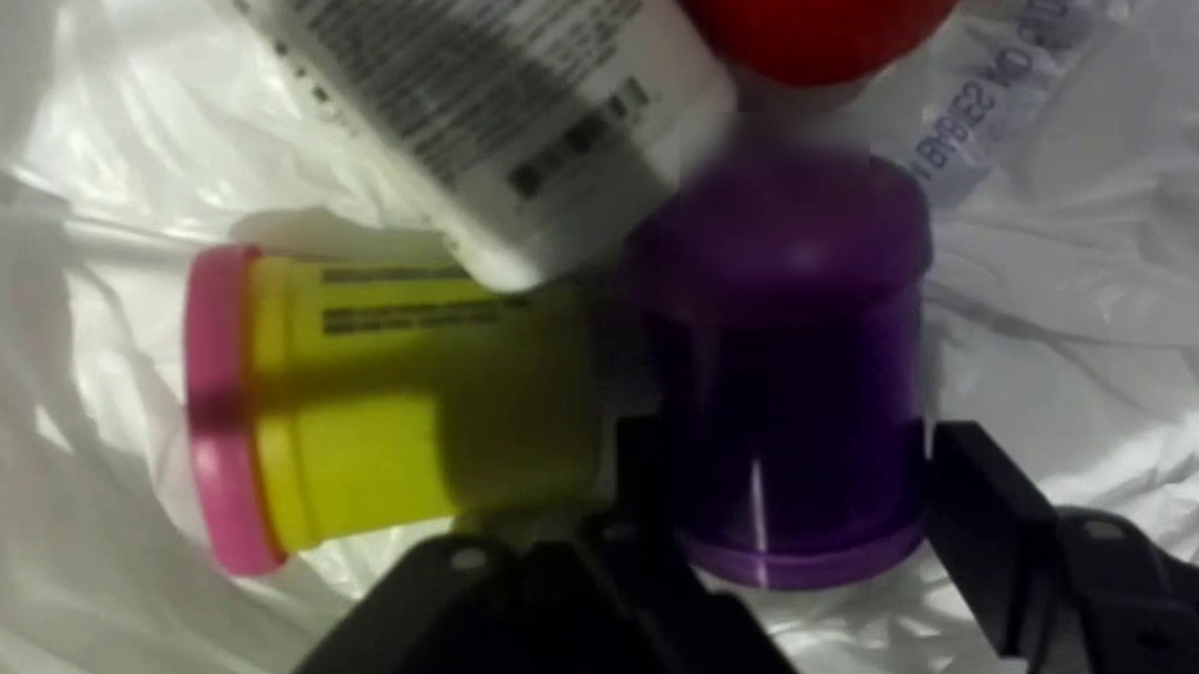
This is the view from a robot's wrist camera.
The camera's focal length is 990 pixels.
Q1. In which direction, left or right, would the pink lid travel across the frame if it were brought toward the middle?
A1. right

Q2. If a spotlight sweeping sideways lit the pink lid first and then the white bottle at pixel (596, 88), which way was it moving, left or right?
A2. right

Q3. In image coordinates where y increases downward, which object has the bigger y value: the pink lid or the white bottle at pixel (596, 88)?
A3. the pink lid

